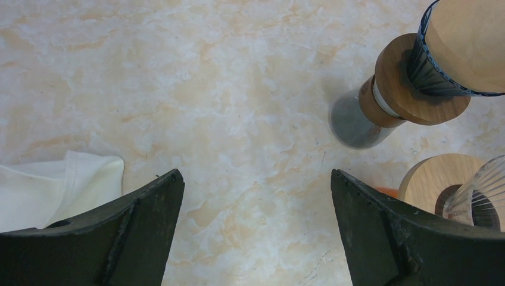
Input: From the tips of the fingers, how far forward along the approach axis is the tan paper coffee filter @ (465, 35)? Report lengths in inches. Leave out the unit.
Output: 3.4
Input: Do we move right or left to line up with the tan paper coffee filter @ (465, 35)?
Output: right
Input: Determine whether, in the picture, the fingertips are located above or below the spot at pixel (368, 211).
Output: above
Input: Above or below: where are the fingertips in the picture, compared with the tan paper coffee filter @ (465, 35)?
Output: below
